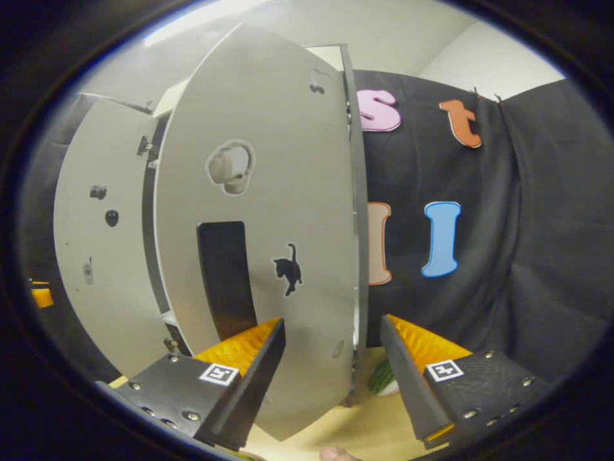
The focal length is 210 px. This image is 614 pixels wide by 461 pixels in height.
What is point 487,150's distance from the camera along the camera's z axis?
0.545 meters

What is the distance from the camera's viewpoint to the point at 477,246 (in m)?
0.605

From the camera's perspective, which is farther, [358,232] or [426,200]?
[426,200]

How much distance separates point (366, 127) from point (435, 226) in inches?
18.89

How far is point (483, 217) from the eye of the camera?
58.7cm

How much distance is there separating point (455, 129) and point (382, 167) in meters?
0.409

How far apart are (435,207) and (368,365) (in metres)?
0.715

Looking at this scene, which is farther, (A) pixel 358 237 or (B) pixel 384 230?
(B) pixel 384 230

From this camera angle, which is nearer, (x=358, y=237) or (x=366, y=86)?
(x=358, y=237)

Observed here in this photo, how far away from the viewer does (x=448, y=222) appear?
0.625 m

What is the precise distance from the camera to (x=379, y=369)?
48.3 centimetres

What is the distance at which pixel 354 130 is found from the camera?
0.282 metres

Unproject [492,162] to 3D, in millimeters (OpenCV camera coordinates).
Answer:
(756, -334, 545)

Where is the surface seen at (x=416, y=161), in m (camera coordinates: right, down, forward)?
(0.385, -0.285, 0.621)

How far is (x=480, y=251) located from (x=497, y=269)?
162 mm

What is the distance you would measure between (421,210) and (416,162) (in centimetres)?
20.0

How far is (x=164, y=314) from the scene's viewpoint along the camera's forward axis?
1.302ft

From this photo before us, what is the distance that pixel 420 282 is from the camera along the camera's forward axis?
2.200 feet

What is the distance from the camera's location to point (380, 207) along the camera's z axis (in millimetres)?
666

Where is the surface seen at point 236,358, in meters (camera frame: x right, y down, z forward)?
(-0.039, 0.074, 0.082)

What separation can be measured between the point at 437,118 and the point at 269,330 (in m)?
0.926
